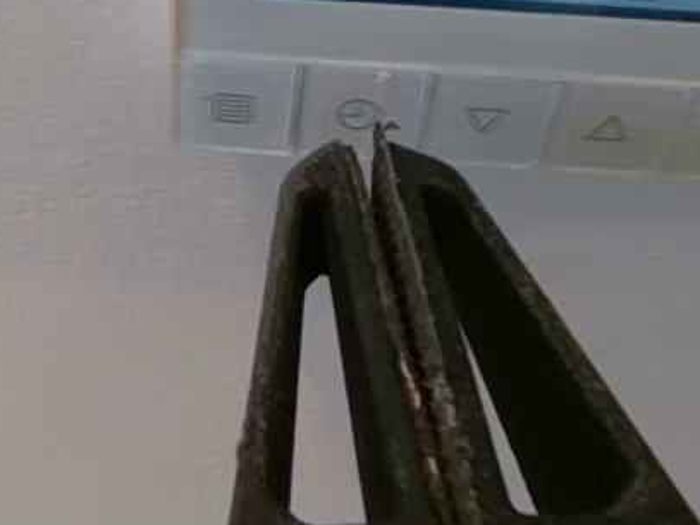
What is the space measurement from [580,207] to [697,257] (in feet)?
0.081

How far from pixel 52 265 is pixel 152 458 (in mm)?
58

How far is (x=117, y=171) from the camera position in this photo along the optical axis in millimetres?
171

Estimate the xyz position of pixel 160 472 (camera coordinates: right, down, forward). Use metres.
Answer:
(-0.040, 0.044, 0.231)

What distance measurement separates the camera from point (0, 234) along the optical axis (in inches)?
7.07

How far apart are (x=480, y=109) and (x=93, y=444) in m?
0.122

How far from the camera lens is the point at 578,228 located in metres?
0.185

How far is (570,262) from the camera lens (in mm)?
191

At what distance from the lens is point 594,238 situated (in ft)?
0.613

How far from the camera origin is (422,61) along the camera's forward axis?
13.7 cm

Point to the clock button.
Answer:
(362, 116)

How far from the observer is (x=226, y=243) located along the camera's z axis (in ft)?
0.602

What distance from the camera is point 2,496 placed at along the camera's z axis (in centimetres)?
23.5

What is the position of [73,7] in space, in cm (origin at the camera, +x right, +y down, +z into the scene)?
(-3.8, -3.5, 14.8)
